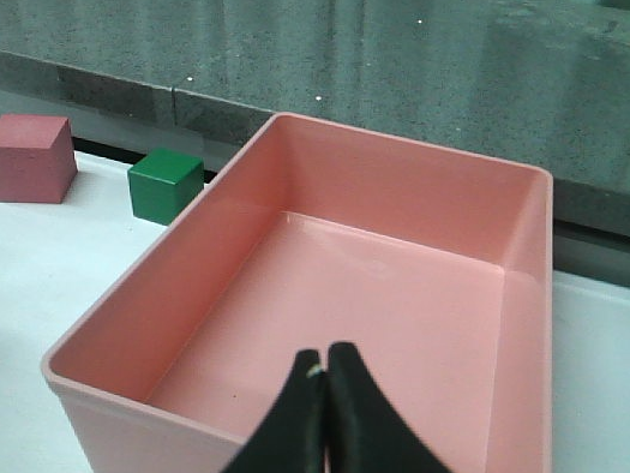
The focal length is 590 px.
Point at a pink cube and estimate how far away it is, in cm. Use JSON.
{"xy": [28, 153], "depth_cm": 51.9}
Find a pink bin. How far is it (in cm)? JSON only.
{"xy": [403, 249], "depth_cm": 53.7}
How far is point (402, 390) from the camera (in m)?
0.408
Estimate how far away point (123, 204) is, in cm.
56.1
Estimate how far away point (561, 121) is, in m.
0.586
